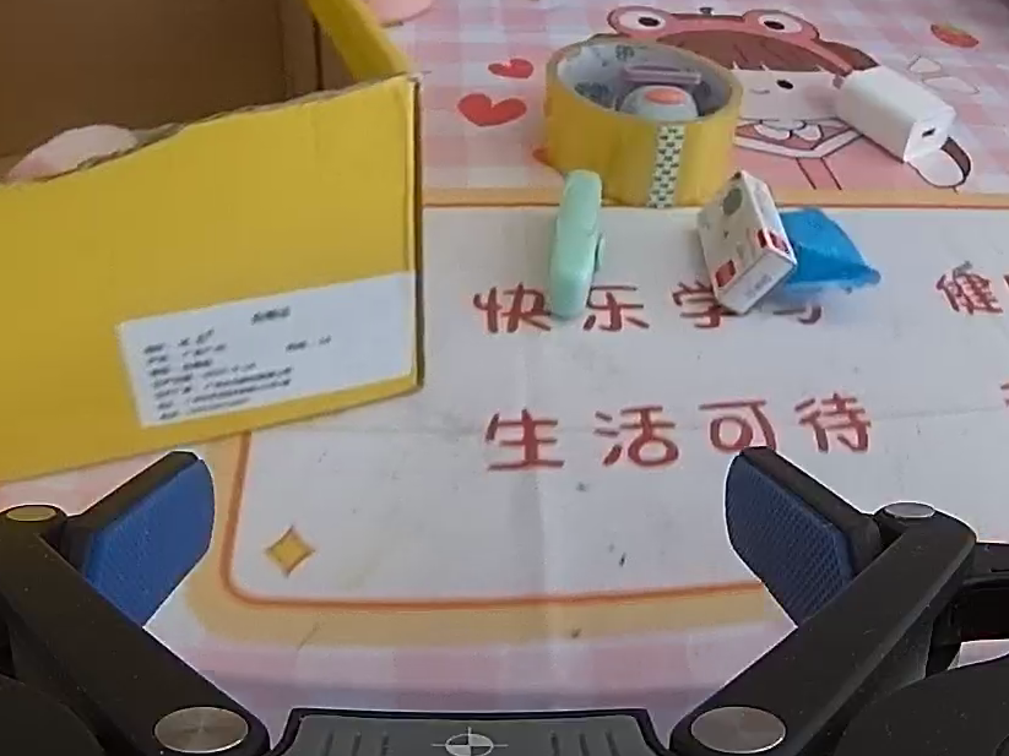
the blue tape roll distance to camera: Not in this picture.
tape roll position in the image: (643, 120)
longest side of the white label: 8.9 cm.
